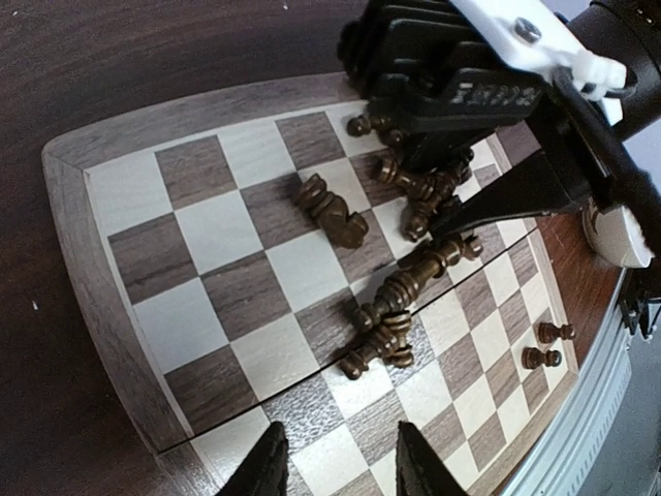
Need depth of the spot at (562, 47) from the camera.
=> The spot at (562, 47) lies at roughly 6.2 centimeters from the camera.
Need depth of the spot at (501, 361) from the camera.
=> The spot at (501, 361) lies at roughly 20.1 centimeters from the camera.
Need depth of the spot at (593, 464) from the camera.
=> The spot at (593, 464) lies at roughly 28.2 centimeters from the camera.
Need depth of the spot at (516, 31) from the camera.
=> The spot at (516, 31) lies at roughly 5.7 centimeters from the camera.
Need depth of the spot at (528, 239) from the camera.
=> The spot at (528, 239) lies at roughly 23.6 centimeters from the camera.
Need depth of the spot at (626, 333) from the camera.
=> The spot at (626, 333) lies at roughly 35.7 centimeters from the camera.
